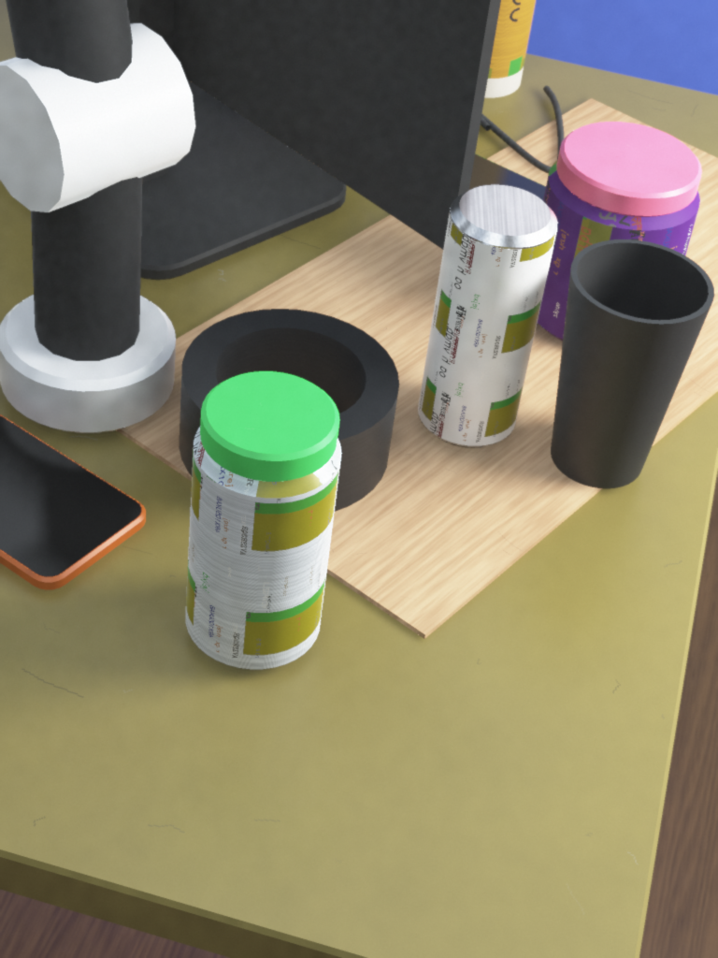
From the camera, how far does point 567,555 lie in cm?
83.3

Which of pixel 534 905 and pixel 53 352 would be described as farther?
pixel 53 352

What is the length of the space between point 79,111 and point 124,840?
32.0cm

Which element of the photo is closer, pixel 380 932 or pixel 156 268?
pixel 380 932

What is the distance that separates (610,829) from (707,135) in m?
0.617

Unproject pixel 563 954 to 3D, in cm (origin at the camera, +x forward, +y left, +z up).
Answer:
(66.1, -8.1, -18.9)

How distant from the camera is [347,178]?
0.916 meters

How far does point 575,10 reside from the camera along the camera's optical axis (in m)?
1.515

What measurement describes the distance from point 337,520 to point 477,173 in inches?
13.37

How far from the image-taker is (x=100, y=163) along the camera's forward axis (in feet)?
2.490

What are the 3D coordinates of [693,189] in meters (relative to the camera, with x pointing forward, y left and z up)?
(0.903, -0.181, 0.157)

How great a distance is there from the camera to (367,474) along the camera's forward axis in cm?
83.6

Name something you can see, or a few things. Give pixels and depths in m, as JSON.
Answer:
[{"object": "cup", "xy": [623, 355], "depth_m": 0.802}]

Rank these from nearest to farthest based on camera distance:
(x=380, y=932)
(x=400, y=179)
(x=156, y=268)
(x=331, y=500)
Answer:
(x=380, y=932)
(x=331, y=500)
(x=400, y=179)
(x=156, y=268)

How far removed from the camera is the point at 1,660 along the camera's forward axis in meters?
0.744

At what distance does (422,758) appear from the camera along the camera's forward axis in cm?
72.7

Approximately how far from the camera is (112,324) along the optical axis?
0.839m

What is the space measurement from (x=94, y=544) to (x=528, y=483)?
22.8 centimetres
